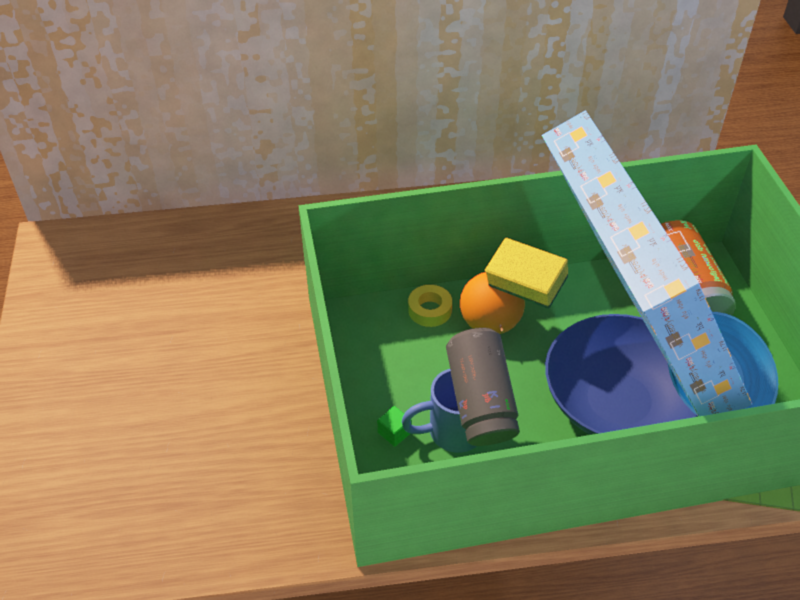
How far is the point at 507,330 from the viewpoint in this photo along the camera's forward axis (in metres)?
1.24

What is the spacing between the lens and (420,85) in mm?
1408

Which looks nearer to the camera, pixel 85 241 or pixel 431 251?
pixel 431 251

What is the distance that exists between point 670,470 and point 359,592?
1058 mm

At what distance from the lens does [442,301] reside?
127.4cm

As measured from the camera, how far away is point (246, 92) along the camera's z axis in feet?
4.52

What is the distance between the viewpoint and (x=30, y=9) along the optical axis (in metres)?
1.24

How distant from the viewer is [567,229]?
1.29 m

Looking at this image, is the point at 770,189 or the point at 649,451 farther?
the point at 770,189

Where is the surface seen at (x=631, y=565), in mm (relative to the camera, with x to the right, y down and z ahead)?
(471, 541, 1965)

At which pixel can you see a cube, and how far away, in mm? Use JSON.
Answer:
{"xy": [392, 426], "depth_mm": 1128}

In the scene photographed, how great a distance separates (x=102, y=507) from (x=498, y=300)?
527 mm

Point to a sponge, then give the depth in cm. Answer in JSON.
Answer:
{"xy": [527, 273], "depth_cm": 116.5}

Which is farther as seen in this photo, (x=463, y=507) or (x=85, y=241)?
(x=85, y=241)

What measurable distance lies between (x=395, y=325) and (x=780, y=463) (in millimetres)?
496

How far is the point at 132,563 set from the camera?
1.05 meters

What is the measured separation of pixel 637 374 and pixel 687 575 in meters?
0.92

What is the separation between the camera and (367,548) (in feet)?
3.34

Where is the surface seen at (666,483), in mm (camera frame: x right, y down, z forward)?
(287, 198, 1041)
